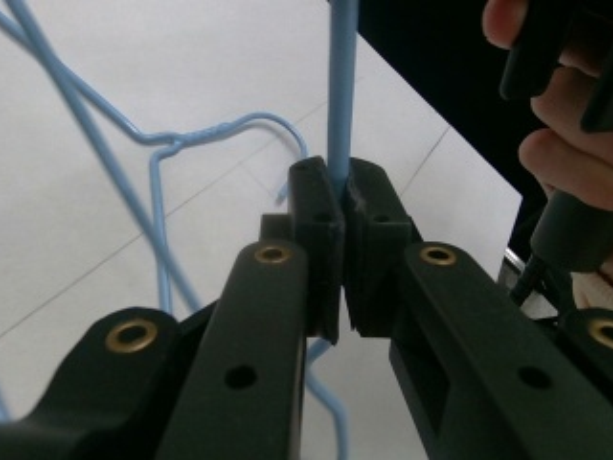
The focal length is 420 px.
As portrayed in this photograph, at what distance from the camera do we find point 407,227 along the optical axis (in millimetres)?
86

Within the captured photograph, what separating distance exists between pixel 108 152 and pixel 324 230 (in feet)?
0.529

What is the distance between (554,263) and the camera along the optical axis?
14.5cm

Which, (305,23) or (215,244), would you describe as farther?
(305,23)

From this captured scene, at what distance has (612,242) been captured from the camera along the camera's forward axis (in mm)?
137

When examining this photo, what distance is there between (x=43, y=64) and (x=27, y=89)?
0.020 m

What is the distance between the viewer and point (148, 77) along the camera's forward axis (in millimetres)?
243

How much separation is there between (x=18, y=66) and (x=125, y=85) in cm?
5.0

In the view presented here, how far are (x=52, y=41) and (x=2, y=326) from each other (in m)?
0.155

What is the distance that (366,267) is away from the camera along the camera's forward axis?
3.44 inches

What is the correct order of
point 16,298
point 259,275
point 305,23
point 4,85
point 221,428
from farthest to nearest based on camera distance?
point 305,23, point 4,85, point 16,298, point 259,275, point 221,428

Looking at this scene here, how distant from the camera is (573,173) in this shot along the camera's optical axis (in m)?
0.122

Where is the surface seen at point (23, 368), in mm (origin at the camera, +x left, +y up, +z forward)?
(102, -50, 148)

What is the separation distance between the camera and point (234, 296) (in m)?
0.069

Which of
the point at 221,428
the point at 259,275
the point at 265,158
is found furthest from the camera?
the point at 265,158

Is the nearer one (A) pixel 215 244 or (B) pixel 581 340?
(B) pixel 581 340

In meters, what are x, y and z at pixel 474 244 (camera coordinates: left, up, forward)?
(-0.140, -0.012, 0.347)

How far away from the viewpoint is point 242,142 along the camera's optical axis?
25.9 cm

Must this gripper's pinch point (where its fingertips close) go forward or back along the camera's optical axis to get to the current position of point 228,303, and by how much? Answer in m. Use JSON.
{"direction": "back", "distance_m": 0.040}

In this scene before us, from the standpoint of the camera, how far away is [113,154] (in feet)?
0.680

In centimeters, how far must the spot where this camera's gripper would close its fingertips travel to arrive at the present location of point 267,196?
14.5

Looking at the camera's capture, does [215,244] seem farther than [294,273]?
Yes

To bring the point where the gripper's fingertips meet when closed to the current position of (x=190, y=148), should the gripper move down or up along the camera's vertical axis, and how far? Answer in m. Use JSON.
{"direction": "up", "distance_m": 0.042}

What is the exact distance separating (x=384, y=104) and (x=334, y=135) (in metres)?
0.293

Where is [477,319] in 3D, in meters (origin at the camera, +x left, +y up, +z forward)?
(-0.026, -0.014, 0.063)

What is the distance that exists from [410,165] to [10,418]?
1.009 ft

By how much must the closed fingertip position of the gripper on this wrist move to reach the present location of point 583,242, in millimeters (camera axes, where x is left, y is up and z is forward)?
(-87, -9, 28)
